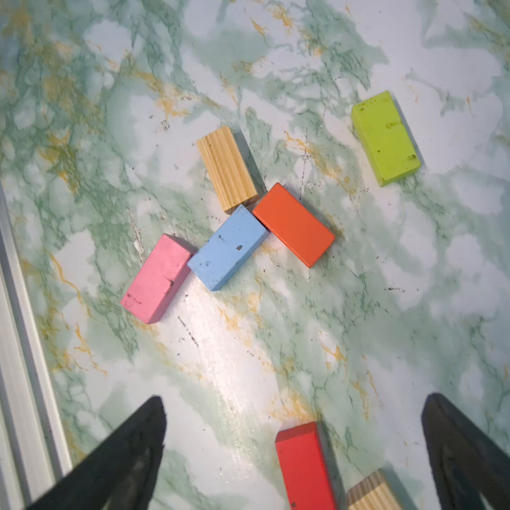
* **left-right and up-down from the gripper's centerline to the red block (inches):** 0.4 right, then 4.9 down
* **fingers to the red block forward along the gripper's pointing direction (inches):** 1.9
